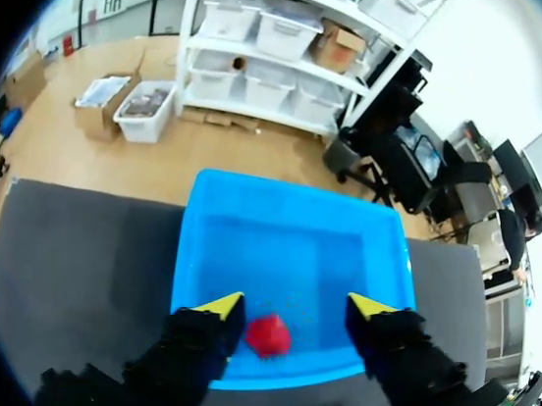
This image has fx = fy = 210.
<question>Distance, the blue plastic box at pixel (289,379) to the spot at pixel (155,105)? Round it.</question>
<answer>139 cm</answer>
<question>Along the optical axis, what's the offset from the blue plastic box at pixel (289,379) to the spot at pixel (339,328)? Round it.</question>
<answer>9 cm</answer>
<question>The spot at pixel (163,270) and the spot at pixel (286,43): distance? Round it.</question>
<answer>102 cm</answer>
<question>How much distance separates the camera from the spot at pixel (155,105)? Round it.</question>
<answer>103 cm</answer>
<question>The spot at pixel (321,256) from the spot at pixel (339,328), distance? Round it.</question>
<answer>9 cm</answer>
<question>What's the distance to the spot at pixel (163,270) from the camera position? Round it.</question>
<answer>18 cm</answer>
